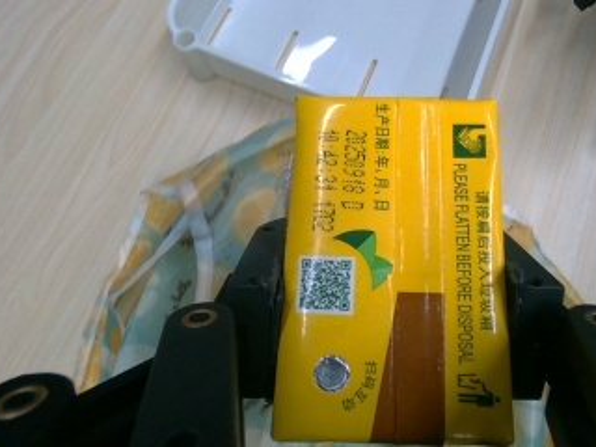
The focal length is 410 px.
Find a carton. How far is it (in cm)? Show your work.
Location: (393, 270)
Edge pixels: (285, 267), (503, 272)
Apparent size = sqrt((503 - 285)^2 + (272 - 267)^2) = 218 px
True size ≈ 4.2 cm
Depth = focal length * true size / apparent size = 410 * 4.2 / 218 = 7.9 cm
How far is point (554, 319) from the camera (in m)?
0.073
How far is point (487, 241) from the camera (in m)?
0.079
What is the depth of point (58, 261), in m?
0.257
